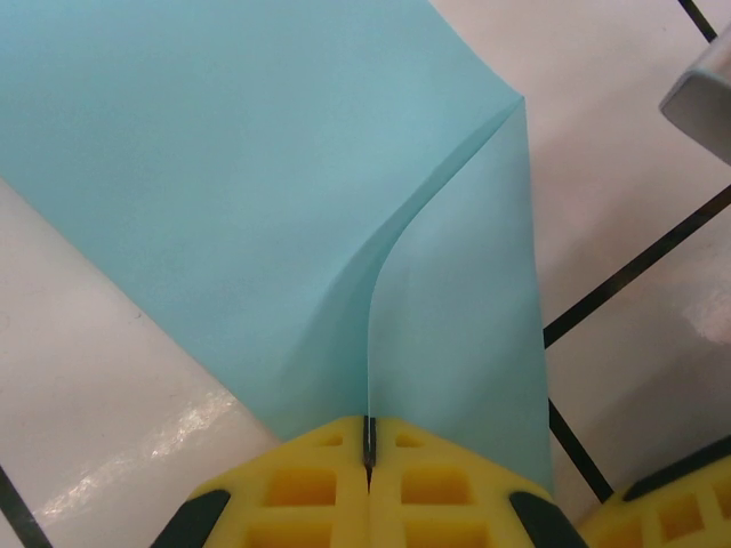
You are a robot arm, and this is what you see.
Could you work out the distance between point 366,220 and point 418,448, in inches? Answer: 2.0 in.
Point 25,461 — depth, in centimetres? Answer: 8.7 cm.
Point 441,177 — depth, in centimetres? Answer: 10.6 cm.
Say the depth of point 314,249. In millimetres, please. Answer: 100 mm.
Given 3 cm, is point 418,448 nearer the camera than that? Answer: No.
